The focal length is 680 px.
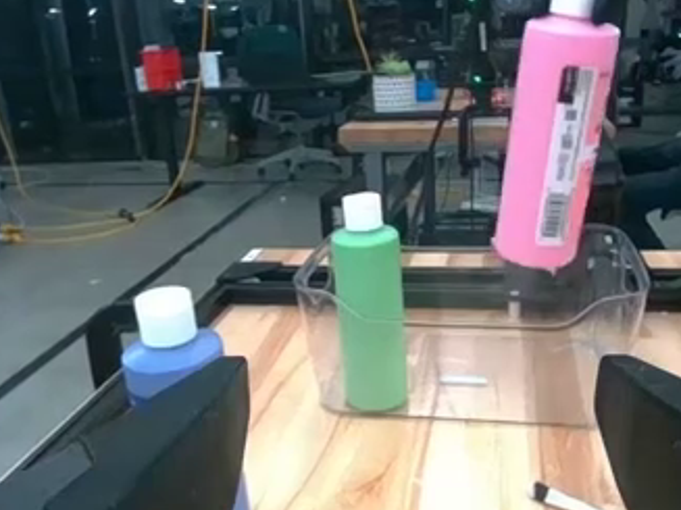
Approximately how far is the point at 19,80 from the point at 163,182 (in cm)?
135.9

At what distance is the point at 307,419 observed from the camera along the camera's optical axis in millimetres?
517

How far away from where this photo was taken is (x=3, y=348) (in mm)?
2647

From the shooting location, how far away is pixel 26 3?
16.110ft

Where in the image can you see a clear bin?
(617,304)

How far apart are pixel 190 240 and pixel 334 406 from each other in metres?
3.336

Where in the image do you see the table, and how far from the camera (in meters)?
(484, 492), 0.420 meters

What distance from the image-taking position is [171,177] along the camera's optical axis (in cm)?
488.3

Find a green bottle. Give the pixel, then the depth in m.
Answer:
[369,313], 0.482 m

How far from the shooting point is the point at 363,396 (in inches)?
20.05

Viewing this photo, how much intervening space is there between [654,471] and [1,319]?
10.536ft

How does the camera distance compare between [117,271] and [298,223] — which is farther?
[298,223]

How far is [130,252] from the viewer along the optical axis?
3.658 metres

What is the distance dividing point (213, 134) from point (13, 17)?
163.9 centimetres

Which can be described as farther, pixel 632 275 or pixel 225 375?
pixel 632 275

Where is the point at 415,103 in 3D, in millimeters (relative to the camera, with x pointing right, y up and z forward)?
(239, 478, 2127)

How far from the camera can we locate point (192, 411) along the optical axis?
0.083 metres

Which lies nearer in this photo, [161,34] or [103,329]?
[103,329]

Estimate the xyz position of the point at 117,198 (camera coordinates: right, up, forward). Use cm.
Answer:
(-148.3, 37.3, 458.9)

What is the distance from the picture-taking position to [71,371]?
242.4 centimetres

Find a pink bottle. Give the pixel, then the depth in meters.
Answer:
(557, 117), 0.353 meters
